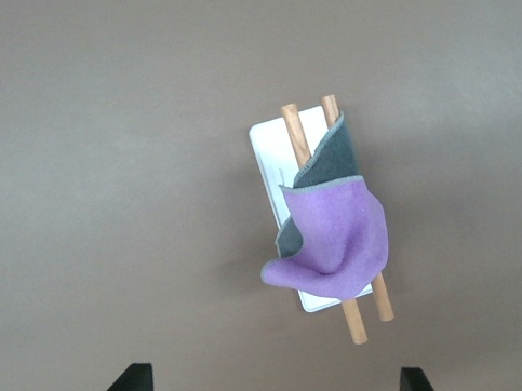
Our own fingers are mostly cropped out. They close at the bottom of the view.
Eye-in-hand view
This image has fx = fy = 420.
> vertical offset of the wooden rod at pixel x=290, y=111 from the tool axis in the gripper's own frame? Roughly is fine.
15 cm up.
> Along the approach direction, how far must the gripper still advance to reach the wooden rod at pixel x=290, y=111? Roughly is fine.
23 cm forward.
